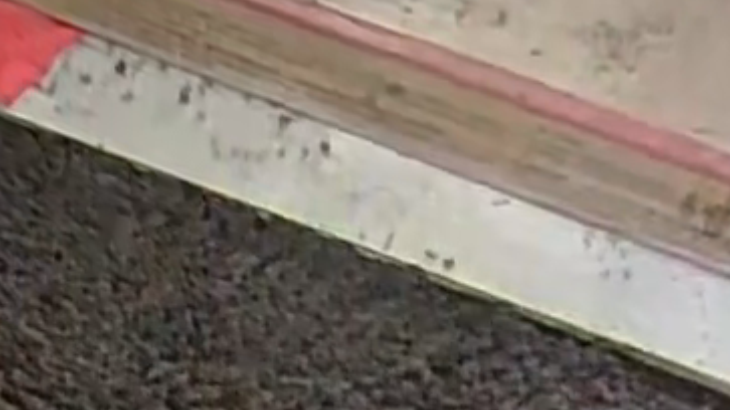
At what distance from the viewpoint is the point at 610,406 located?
0.697 metres

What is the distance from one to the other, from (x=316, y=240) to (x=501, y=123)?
0.552 ft

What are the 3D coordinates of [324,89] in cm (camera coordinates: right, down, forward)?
(-2.6, -7.7, 87.9)

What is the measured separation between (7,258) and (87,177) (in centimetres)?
8.0

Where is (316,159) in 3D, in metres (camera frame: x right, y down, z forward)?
(-0.031, -0.029, 0.841)

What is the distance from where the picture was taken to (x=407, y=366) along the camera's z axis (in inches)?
28.17

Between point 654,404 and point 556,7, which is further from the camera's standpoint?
point 556,7

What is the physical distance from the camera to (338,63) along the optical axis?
2.932ft

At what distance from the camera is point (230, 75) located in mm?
892

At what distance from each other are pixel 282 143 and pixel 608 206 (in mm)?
214

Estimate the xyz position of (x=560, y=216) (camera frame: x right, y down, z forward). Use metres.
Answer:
(0.123, 0.007, 0.812)

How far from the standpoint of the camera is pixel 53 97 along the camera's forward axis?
85.5 centimetres

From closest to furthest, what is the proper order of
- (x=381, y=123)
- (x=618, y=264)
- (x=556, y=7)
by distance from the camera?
(x=618, y=264) < (x=381, y=123) < (x=556, y=7)

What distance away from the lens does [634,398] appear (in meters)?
0.700

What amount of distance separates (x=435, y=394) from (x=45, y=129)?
12.56 inches

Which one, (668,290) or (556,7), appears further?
(556,7)

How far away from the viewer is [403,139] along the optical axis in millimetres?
852

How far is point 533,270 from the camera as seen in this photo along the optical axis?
0.766 meters

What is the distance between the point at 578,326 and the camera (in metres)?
0.738

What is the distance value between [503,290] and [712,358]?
12.7 cm

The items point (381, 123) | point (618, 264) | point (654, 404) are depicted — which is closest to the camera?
point (654, 404)

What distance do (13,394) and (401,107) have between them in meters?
0.323

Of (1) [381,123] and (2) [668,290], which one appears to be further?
(1) [381,123]
